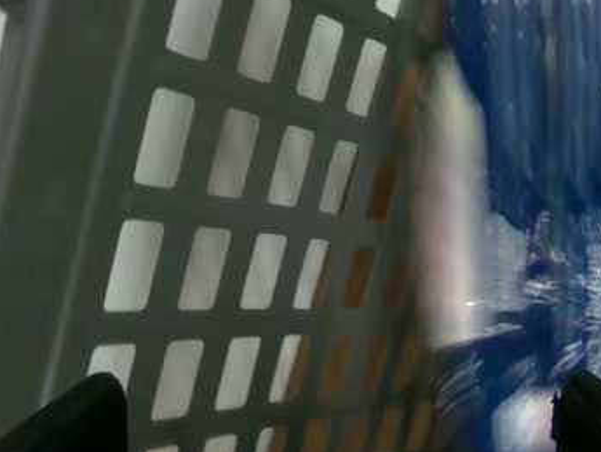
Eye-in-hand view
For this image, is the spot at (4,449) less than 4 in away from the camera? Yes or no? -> Yes
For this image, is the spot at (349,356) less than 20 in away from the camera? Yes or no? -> Yes
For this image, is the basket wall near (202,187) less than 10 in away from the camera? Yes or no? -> Yes
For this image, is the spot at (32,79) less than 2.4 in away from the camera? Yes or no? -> No
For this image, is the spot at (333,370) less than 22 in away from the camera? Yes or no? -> Yes
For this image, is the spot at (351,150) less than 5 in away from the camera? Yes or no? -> No
